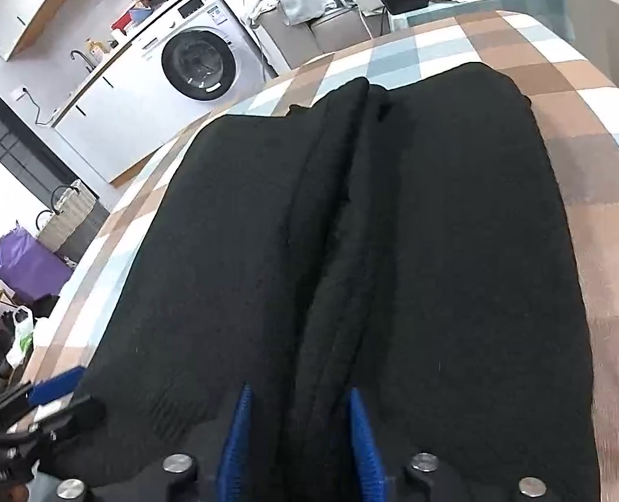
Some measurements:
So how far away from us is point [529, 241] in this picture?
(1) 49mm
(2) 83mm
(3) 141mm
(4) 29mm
3
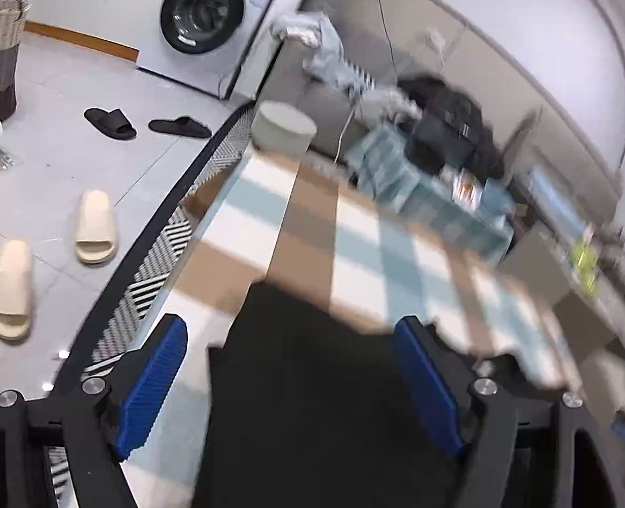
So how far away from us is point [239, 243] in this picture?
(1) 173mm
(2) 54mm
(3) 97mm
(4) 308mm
4
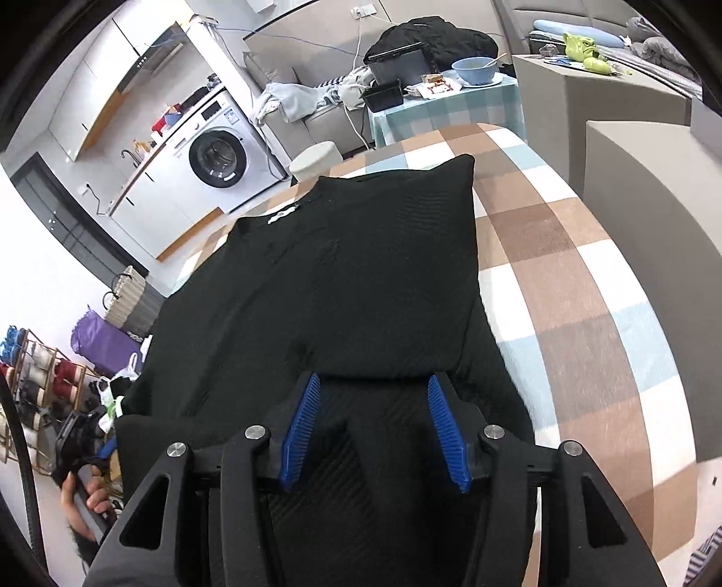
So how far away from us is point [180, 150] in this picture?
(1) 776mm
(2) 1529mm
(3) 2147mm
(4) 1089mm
2
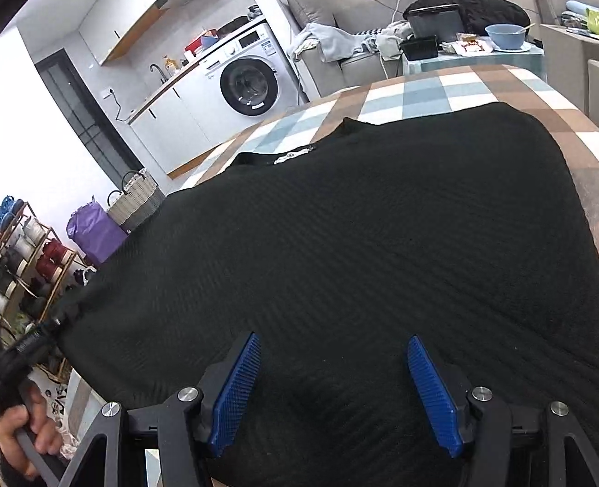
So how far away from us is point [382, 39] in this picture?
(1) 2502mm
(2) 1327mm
2
